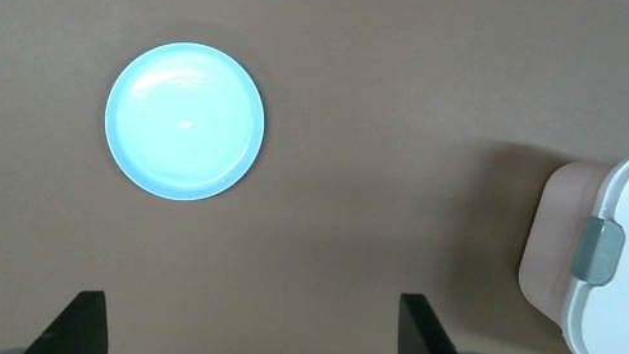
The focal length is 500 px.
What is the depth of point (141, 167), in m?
0.591
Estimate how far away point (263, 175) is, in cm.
61.3
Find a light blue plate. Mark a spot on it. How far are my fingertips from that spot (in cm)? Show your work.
Where the fingertips would meet: pixel (252, 321), depth ≈ 16.4 cm
Light blue plate: pixel (183, 109), depth ≈ 59.3 cm
Ahead = object depth - fingertip depth = 59.3 - 16.4 = 42.9 cm
Right of the fingertips ≈ -10.8 cm
Down from the fingertips ≈ -9.1 cm
Total distance = √(ahead² + right² + down²) = √(42.9² + (-10.8)² + (-9.1)²) = 45.2 cm
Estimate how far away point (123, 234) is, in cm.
59.9
